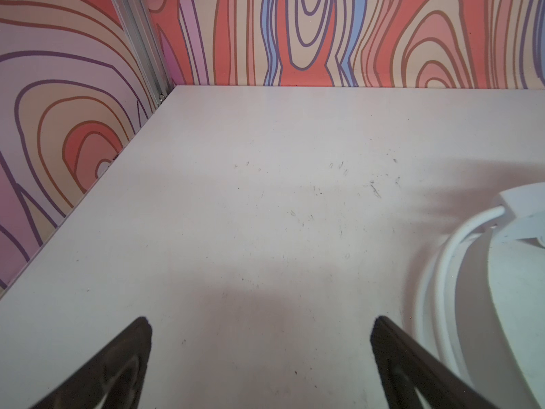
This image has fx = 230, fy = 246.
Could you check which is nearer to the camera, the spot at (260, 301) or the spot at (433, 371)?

spot at (433, 371)

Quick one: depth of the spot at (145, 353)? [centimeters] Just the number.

9.6

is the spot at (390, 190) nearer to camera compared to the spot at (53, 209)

yep

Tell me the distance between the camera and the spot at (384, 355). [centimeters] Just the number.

8.5

